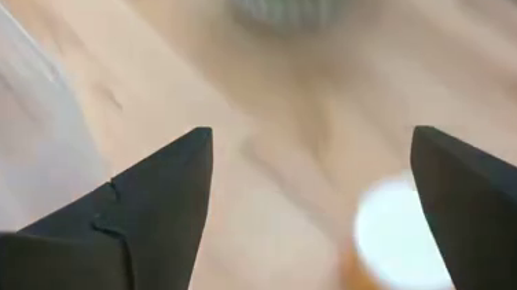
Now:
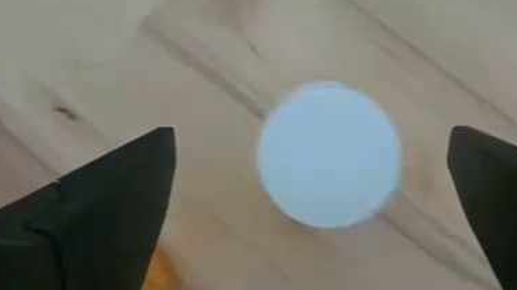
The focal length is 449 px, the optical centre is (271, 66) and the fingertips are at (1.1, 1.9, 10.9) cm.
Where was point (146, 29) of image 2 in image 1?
[245, 152]
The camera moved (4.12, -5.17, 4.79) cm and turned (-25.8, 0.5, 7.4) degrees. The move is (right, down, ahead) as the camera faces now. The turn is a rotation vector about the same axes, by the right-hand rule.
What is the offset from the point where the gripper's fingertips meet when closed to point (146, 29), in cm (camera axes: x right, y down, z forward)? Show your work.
Same point in image 1: (245, 152)
Lens distortion: small
With the camera's turn undone = (245, 152) rotated by (25.8, -0.5, -7.4) degrees = (239, -50)
Disparity in x = 239 − 146 = 93 px
Pixels from centre = 239 − 271 = -32 px
Depth = (focal length × move right − pixels from centre × move ahead) / disparity = (449 × 4.12 − (-32) × 4.79) / 93 = (1849.88 − (-153.28)) / 93 = 2003.16 / 93 = 21.5 cm
Right of the camera = (x − centre x) × depth / focal length = (146 − 271) × 21.5 / 449 = -6.0 cm
Down from the camera = (y − centre y) × depth / focal length = (29 − 66) × 21.5 / 449 = -1.8 cm
From the fingertips = (right, down, depth) − fingertips = (-6.0, -1.8, 21.5) − (1.1, 1.9, 10.9) = (-7.1, -3.7, 10.6) cm
Between the fingers? no
